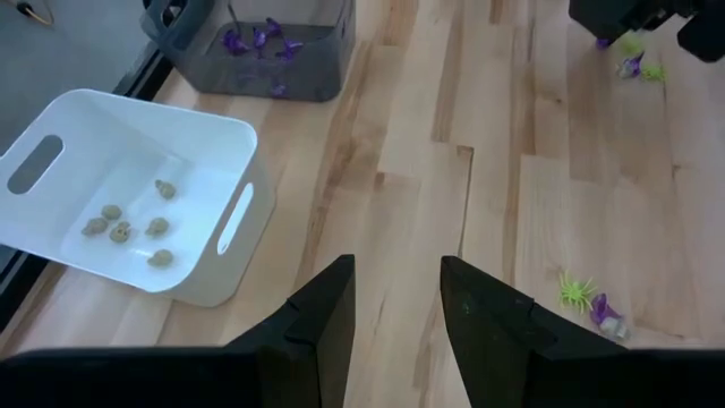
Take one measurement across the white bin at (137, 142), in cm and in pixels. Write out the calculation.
Real span ≈ 15.2 cm
Edges: (111, 278), (157, 105)
Apparent span = √((157 - 111)² + (278 - 105)²) = 179 px
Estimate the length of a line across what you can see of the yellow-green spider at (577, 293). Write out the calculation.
Real span ≈ 2.3 cm
Edges: (559, 290), (589, 295)
Apparent span = √((589 - 559)² + (295 - 290)²) = 30 px
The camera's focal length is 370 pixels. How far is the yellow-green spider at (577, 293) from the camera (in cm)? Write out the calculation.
Depth = focal length × real span / apparent span = 370 × 2.3 / 30 = 28.4 cm
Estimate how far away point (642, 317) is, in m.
0.272
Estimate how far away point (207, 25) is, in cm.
44.5
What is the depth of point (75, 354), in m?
0.035
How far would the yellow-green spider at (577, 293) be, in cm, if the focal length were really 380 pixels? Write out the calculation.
Depth = focal length × real span / apparent span = 380 × 2.3 / 30 = 29.1 cm
